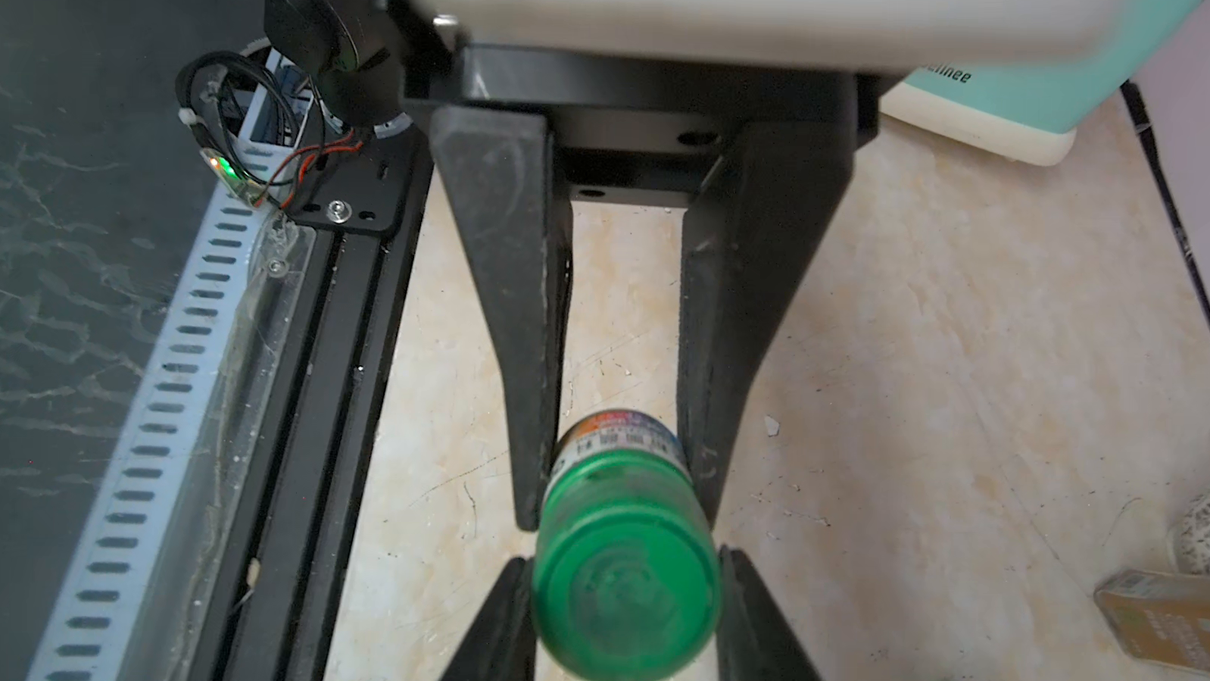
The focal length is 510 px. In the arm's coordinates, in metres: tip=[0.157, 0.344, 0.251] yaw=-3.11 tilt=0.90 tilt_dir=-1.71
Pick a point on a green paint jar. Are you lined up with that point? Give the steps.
Green paint jar: at (626, 563)
Spot straight below the gripper: (624, 583)
Gap right in the image ≈ -0.002 m
Gap up in the image ≈ 0.003 m
Image right, in the arm's axes = (cos(yaw), sin(yaw)) = (cos(-3.11), sin(-3.11)) = (-1.000, -0.032)
Image up, in the arm's axes = (-sin(yaw), cos(yaw)) = (0.032, -1.000)
Move = gap right × image right + gap up × image up = -0.002 × (-1.000, -0.032) + 0.003 × (0.032, -1.000) = (0.002, -0.003) m
Target = tip + move = (0.157, 0.344) + (0.002, -0.003) = (0.159, 0.341) m
Length of the move = √(0.002² + (-0.003)²) = 0.004 m
Lined up (within 0.02 m)? 0.004 < 0.02, so yes
